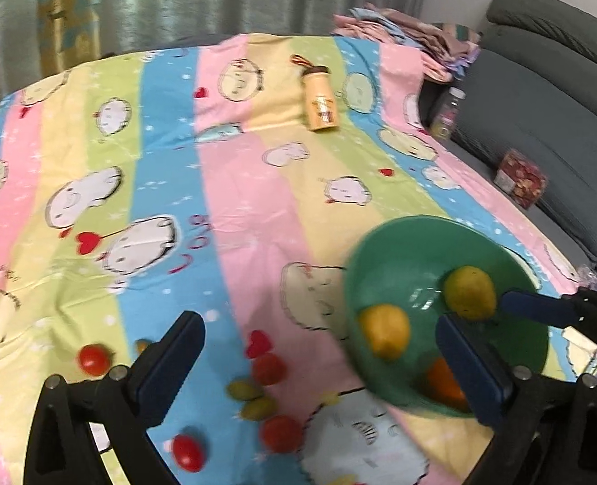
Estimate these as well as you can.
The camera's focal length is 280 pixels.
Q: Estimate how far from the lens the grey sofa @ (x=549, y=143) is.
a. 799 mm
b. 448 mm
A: b. 448 mm
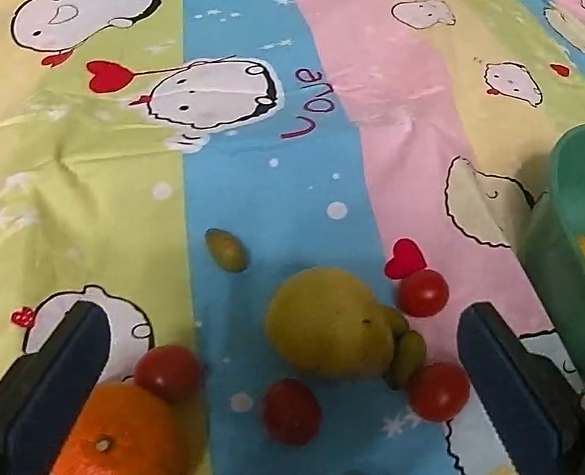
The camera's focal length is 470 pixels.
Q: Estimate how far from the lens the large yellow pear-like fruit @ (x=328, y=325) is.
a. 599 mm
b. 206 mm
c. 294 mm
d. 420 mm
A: b. 206 mm
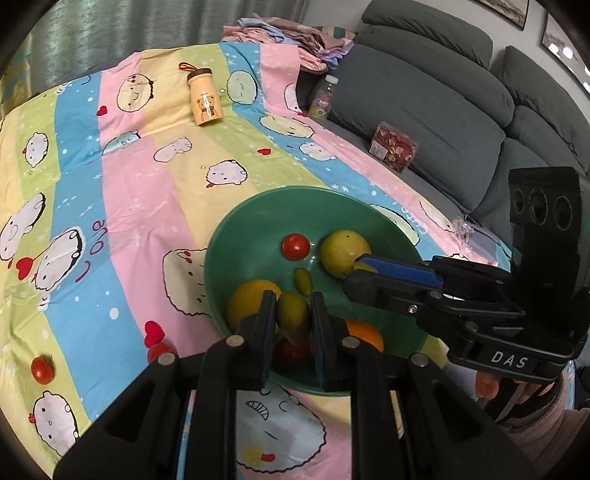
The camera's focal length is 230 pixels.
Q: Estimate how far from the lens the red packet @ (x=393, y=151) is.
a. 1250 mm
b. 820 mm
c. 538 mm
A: c. 538 mm
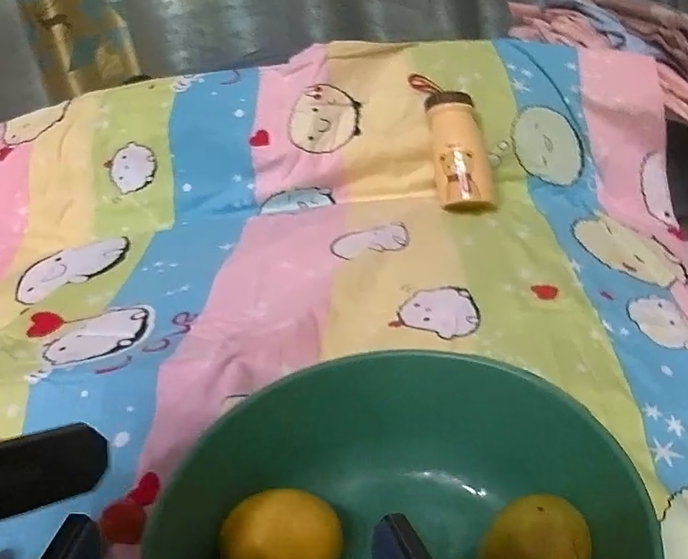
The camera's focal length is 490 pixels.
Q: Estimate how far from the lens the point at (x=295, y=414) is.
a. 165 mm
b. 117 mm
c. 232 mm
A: c. 232 mm
